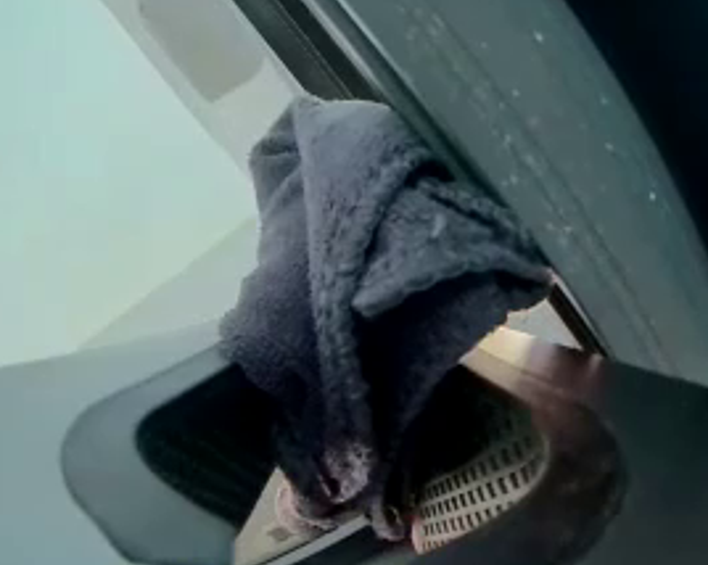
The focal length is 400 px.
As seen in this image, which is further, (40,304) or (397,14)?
(40,304)

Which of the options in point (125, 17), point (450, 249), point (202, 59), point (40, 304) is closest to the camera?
point (450, 249)

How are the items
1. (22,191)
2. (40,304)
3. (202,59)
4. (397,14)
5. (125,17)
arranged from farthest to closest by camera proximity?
(40,304), (22,191), (125,17), (202,59), (397,14)

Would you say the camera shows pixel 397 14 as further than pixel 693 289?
No

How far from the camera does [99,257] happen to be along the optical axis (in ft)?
0.825

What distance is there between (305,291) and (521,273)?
0.141ft

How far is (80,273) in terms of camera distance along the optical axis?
0.255m

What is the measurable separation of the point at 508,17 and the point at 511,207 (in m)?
0.033

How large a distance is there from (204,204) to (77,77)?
4.44 inches

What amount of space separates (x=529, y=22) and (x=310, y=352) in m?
0.075

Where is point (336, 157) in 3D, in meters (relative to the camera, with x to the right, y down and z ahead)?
(-0.004, -0.026, 0.081)

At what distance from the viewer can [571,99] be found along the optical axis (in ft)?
0.177

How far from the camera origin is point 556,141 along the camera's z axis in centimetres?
5.6

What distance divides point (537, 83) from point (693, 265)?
5.4 centimetres

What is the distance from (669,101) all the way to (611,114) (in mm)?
14

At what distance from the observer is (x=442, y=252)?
0.071 m

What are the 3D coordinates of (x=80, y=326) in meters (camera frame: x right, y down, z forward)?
(-0.196, 0.044, 0.274)

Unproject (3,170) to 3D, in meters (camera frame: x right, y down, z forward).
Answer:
(-0.233, -0.053, 0.211)

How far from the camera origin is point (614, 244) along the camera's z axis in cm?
6.5

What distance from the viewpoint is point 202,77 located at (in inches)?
5.96

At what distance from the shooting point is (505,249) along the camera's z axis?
0.071 m

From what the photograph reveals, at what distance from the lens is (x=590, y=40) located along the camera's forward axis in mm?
52

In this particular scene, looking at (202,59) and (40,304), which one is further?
(40,304)
